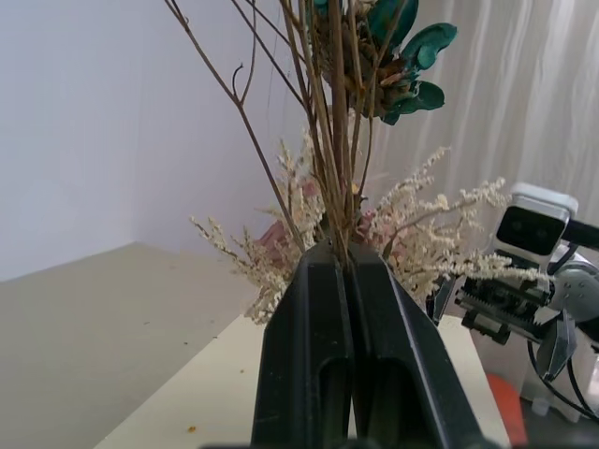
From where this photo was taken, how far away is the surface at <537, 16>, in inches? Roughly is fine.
54 inches

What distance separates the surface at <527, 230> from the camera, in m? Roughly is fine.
0.28 meters

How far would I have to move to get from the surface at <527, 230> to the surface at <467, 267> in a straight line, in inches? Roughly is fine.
5 inches

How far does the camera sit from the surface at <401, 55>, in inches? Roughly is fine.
5 inches

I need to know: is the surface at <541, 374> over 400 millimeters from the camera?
no

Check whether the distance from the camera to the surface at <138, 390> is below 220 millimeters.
no

